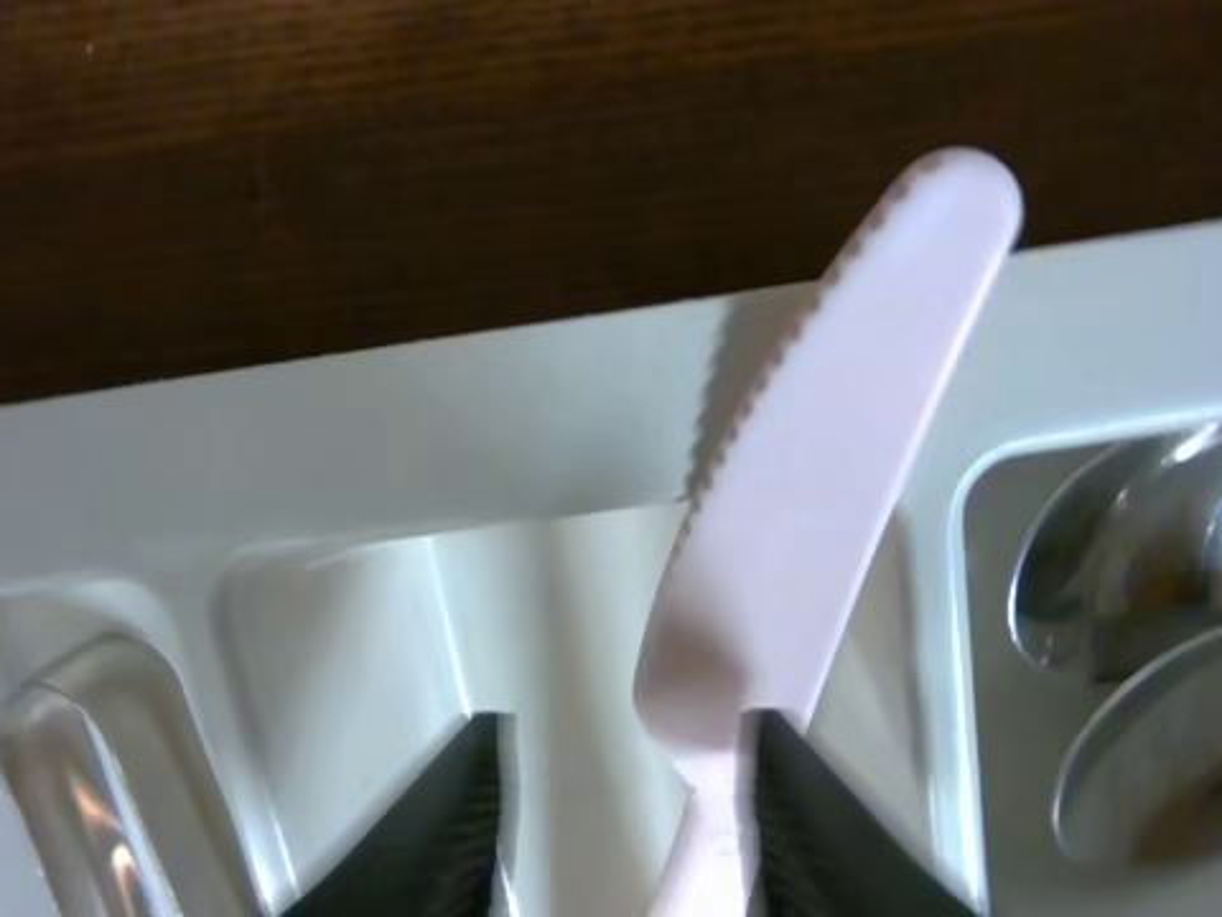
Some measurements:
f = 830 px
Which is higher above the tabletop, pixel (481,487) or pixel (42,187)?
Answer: Pixel (481,487)
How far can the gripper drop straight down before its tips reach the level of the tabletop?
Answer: 48 mm
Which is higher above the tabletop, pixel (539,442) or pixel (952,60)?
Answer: Pixel (539,442)
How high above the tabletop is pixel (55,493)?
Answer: 48 mm
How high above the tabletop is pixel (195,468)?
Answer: 47 mm
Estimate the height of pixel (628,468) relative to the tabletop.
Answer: 50 mm
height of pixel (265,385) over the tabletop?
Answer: 48 mm
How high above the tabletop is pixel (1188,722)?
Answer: 15 mm
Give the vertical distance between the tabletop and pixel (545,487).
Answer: 49 mm
